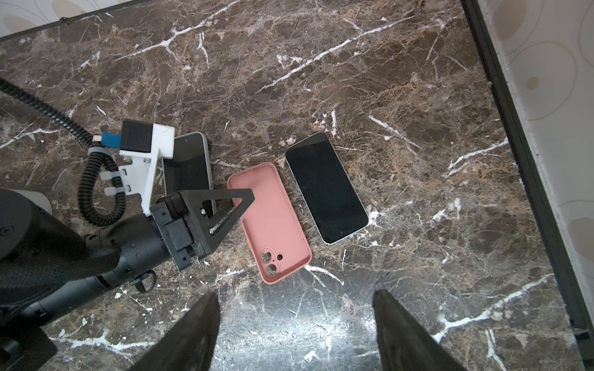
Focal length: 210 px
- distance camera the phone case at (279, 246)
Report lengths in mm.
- I'd say 301 millimetres.
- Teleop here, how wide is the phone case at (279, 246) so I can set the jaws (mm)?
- That'd be about 79 millimetres.
